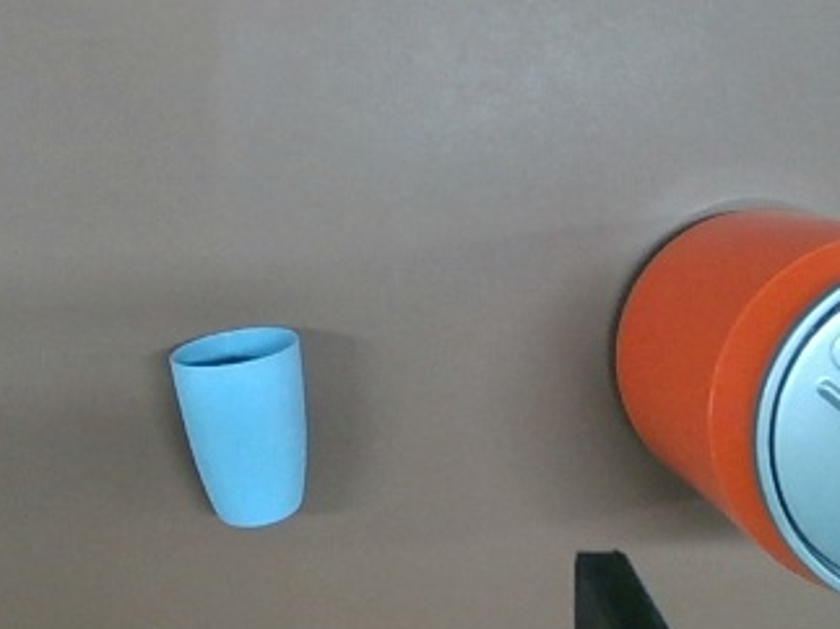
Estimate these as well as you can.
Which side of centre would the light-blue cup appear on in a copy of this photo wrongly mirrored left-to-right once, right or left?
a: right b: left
a: right
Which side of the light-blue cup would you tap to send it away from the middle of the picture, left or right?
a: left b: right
b: right
